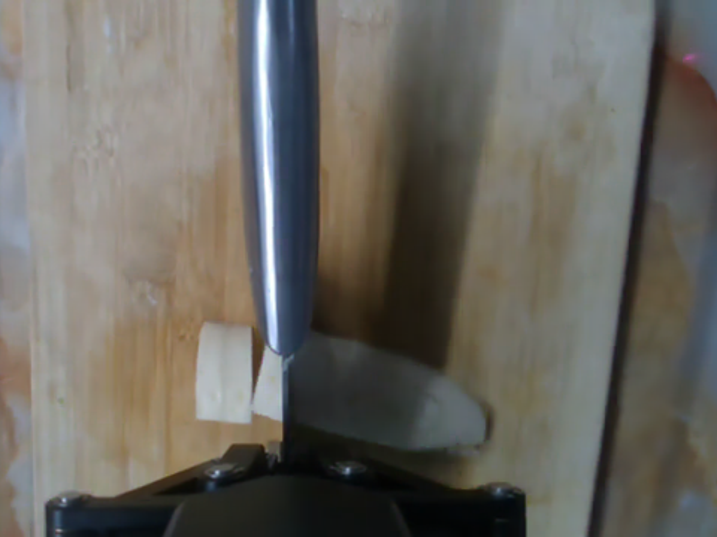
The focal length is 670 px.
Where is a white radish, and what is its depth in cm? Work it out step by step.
Position in the image: (369, 396)
Edges: (377, 444), (400, 356)
Size in pixels = sqrt((400 - 377)^2 + (444 - 356)^2) = 91 px
Real size ≈ 3.6 cm
Depth = focal length * real size / size in pixels = 670 * 3.6 / 91 = 26.5 cm
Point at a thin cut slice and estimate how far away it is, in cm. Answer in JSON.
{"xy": [220, 372], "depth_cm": 26.1}
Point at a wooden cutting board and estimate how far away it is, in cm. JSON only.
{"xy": [115, 194], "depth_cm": 26.2}
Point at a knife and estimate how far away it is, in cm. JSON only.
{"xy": [275, 178], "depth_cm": 14.3}
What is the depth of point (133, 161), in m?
0.260
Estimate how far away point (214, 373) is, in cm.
26.1
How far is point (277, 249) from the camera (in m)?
0.149
